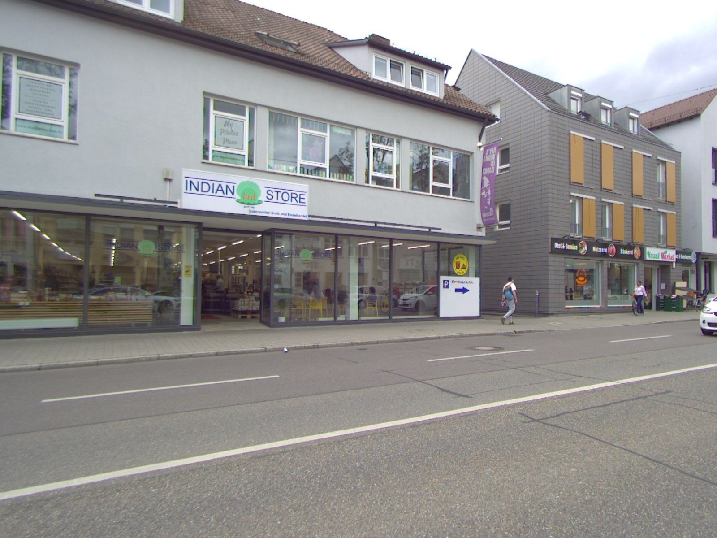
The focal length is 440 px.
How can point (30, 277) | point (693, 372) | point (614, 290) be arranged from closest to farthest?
point (693, 372)
point (30, 277)
point (614, 290)

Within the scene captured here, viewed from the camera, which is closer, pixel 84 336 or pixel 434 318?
pixel 84 336

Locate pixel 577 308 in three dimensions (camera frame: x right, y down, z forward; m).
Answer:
(10.42, 1.79, 20.66)

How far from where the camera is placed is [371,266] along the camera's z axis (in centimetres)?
2024

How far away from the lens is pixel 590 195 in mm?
21199

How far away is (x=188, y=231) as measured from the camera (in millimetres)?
12971

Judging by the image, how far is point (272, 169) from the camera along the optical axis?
13.7 meters

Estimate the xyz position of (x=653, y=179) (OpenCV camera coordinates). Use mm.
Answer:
(16506, -4827, 24228)

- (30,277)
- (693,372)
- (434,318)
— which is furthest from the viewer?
(30,277)

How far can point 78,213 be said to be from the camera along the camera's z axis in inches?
473

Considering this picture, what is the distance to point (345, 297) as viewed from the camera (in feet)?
51.2

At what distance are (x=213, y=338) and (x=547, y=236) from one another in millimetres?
15256

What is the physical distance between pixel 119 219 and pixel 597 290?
20.9 metres

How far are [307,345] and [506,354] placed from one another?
4.50 metres

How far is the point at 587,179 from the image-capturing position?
21211 millimetres

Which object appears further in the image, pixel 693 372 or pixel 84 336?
pixel 84 336

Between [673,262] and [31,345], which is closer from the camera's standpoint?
[31,345]

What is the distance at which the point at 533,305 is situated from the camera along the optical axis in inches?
776

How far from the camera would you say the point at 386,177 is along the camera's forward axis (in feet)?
53.7

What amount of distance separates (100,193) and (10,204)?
208 cm

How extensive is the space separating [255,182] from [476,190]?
946cm

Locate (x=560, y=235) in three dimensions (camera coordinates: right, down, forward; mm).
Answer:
(9299, -1463, 19978)

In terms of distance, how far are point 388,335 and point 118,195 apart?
24.4 ft
